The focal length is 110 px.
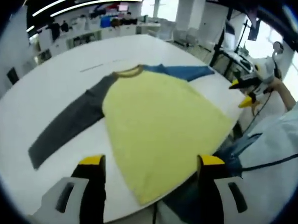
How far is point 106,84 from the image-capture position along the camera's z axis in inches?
14.31

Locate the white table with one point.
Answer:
[46,84]

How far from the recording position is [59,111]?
0.269 meters

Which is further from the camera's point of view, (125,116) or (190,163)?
(125,116)

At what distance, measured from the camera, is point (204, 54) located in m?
3.202

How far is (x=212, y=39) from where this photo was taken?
3088 millimetres

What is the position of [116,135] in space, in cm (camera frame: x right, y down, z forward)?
(-7.9, 5.6, 24.7)

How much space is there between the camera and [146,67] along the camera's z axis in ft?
1.499

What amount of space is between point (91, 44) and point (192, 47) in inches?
149.89

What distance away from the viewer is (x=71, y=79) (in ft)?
1.250

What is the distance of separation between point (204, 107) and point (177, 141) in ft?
0.565

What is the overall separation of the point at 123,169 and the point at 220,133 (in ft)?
0.951

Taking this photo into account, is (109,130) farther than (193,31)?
No

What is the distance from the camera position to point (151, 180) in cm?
18.9

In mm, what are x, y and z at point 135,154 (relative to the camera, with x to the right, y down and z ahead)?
(-30, 94, 223)

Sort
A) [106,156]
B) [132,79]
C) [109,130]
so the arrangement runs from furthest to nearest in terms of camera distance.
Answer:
[132,79]
[109,130]
[106,156]

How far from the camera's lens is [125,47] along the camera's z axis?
0.654m

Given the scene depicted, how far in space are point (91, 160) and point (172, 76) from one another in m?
0.427
